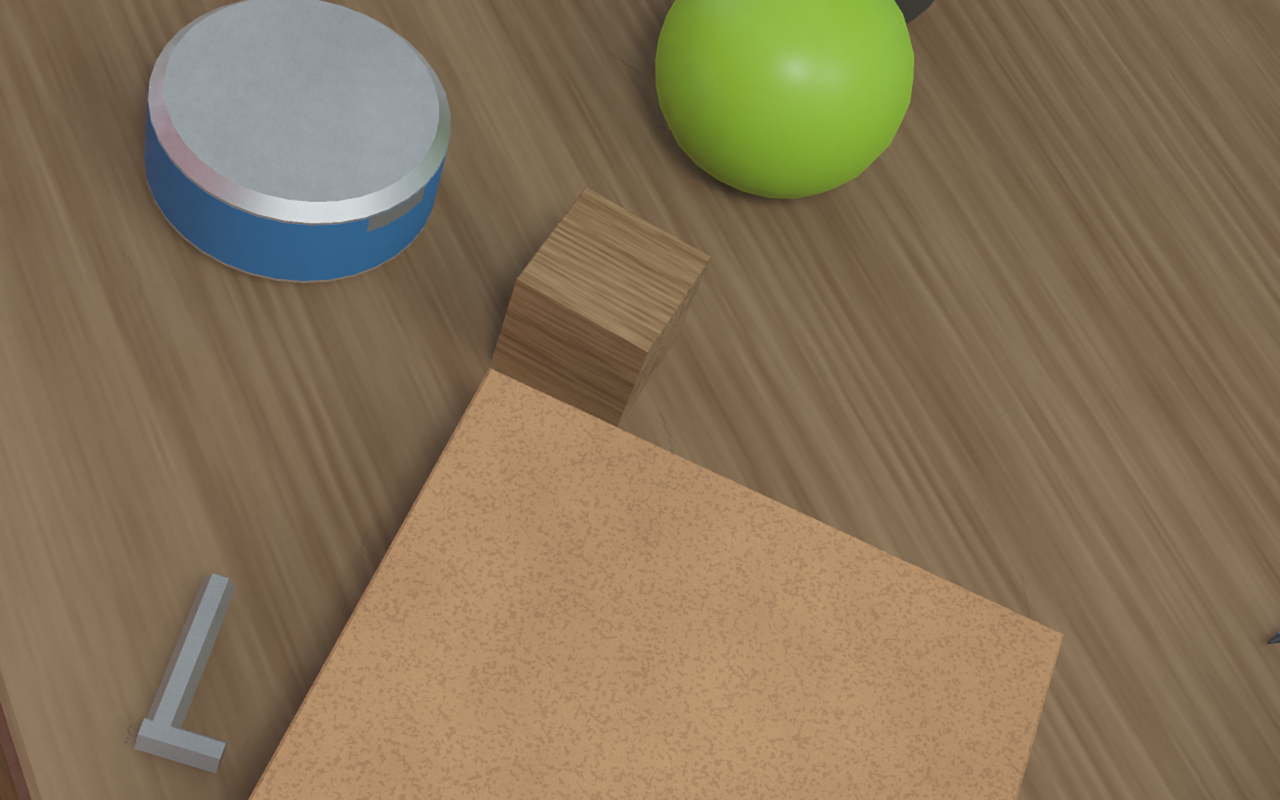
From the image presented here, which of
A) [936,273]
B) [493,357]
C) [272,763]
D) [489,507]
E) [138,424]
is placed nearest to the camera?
[272,763]

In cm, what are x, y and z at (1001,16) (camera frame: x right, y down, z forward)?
(12.8, -13.6, 71.1)

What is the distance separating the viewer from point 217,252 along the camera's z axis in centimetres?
56.3

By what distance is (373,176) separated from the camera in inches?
21.90

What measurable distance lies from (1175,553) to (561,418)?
198 mm

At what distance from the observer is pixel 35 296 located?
55.0 cm

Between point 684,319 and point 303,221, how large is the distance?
0.114 meters

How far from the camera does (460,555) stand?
1.604ft

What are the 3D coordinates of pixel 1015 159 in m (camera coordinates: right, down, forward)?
(0.125, -0.080, 0.672)

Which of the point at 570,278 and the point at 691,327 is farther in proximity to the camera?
the point at 691,327

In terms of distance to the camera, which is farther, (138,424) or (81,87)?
(81,87)

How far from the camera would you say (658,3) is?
2.209 ft

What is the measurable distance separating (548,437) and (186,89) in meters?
0.147

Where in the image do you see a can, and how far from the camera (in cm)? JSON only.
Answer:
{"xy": [295, 139], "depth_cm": 55.7}

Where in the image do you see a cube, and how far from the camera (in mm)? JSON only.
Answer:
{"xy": [598, 308], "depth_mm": 542}

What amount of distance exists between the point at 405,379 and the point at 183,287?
0.221 feet

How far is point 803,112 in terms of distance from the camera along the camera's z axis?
58.2 cm

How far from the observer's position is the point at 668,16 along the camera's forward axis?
608 millimetres

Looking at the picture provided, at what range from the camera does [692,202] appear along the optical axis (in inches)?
24.67
